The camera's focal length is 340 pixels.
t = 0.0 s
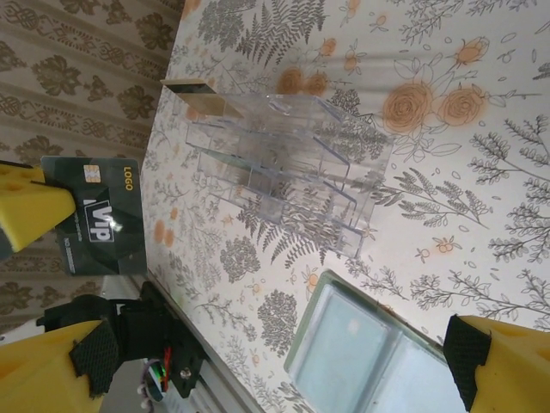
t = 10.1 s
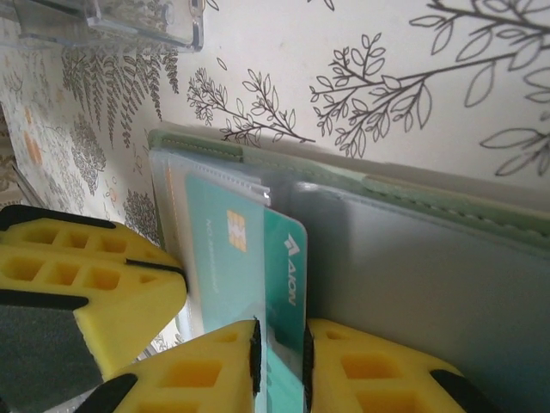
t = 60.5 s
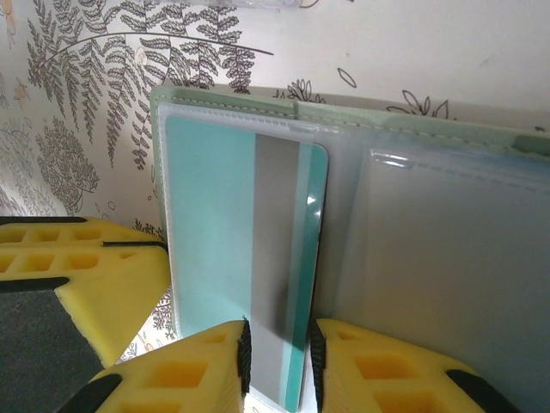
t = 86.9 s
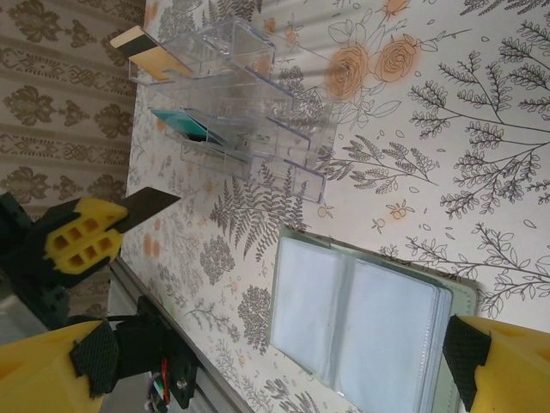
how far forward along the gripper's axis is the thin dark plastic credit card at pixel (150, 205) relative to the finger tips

19.1 cm.

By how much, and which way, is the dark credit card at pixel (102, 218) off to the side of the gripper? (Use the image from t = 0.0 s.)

Left by 11.2 cm.

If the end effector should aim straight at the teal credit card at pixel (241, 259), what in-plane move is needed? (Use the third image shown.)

Left by 1.2 cm, up by 1.6 cm.

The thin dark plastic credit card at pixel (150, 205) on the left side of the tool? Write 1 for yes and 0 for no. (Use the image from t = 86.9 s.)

1

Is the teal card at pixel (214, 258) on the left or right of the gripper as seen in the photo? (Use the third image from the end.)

Left.

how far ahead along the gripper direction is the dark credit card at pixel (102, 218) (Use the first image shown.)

12.2 cm.

